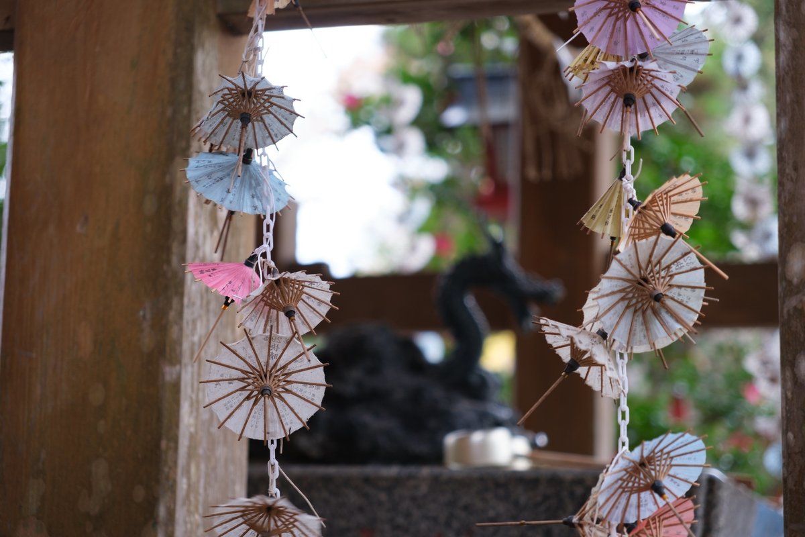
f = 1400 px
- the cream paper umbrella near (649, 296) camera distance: 117 centimeters
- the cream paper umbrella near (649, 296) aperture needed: 10 centimeters
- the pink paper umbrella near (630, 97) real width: 9 centimeters
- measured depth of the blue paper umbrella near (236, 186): 126 centimeters
